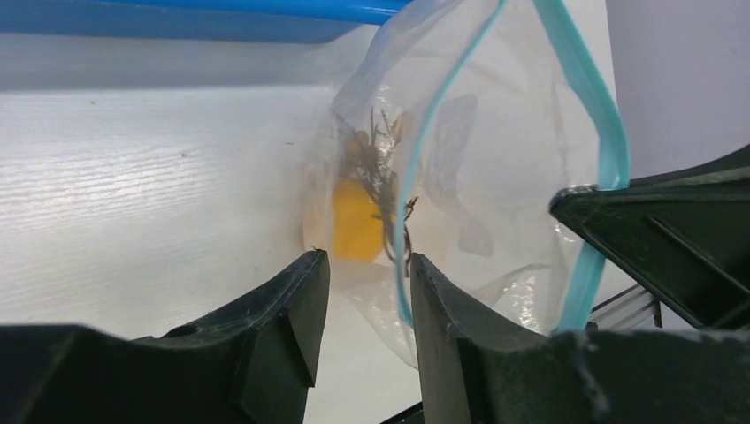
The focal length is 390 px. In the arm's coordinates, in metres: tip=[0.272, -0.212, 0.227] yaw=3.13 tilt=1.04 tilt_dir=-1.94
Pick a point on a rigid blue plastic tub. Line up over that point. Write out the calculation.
Rigid blue plastic tub: at (266, 21)
Spot straight below the gripper: (247, 245)
Gap right in the picture ≈ -0.004 m
Gap up in the picture ≈ 0.173 m
Picture right, in the arm's axes = (cos(yaw), sin(yaw)) = (cos(3.13), sin(3.13)) = (-1.000, 0.012)
Picture up, in the arm's axes = (-sin(yaw), cos(yaw)) = (-0.012, -1.000)
Move = gap right × picture right + gap up × picture up = -0.004 × (-1.000, 0.012) + 0.173 × (-0.012, -1.000) = (0.002, -0.173) m
Goal = tip + move = (0.272, -0.212) + (0.002, -0.173) = (0.274, -0.385) m
Distance to move = √(0.002² + (-0.173)²) = 0.173 m
Lined up before moving (within 0.02 m)? 0.173 ≥ 0.02, so no
